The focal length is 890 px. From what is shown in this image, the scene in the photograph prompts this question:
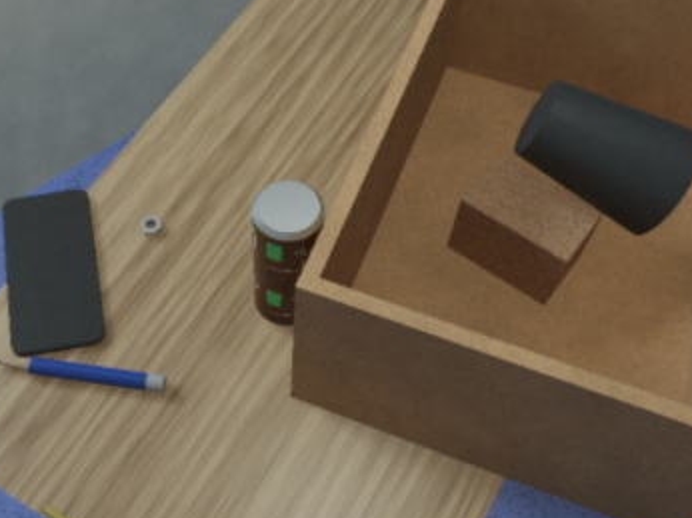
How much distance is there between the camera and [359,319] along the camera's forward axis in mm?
568

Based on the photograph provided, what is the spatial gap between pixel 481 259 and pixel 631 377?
0.502 feet

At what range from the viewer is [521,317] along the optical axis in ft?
2.487

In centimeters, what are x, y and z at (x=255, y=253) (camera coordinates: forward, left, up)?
(67.1, 6.9, 0.4)

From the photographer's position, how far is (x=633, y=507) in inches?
25.39

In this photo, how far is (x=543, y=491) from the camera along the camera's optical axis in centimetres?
67.8

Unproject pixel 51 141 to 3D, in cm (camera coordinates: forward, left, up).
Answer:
(117.5, 39.5, 15.8)

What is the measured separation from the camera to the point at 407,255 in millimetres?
784

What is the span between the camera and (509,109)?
884 mm

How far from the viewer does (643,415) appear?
0.541 metres

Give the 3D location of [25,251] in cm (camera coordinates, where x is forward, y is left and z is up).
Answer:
(75.2, 27.7, 0.7)

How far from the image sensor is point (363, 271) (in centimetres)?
77.2

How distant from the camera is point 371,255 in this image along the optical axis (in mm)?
781
